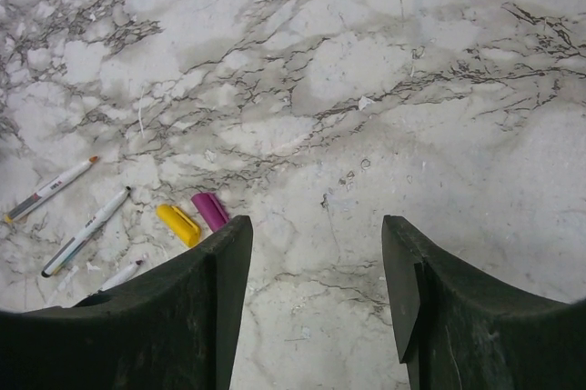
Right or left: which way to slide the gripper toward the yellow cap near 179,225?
That's left.
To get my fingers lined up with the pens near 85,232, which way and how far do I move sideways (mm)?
Roughly 201mm to the left for the pens near 85,232.
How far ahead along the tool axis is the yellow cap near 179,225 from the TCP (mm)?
The yellow cap near 179,225 is 75mm ahead.
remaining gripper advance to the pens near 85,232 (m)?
Still 0.093m.
